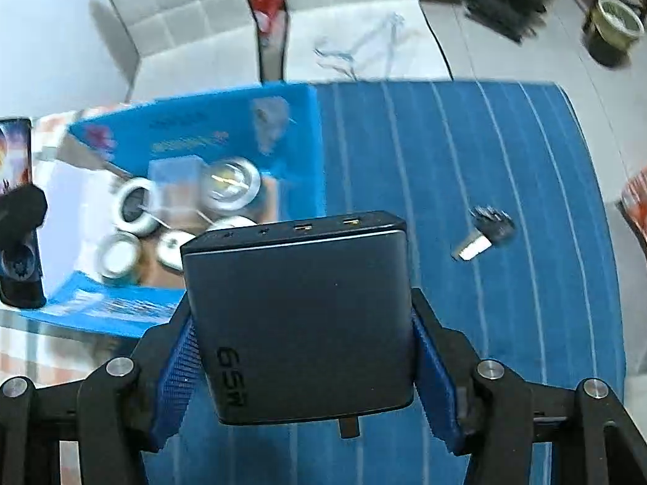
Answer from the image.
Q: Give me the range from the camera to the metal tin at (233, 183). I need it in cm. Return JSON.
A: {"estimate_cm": 40.0}
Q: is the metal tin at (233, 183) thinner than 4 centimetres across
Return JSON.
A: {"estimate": false}
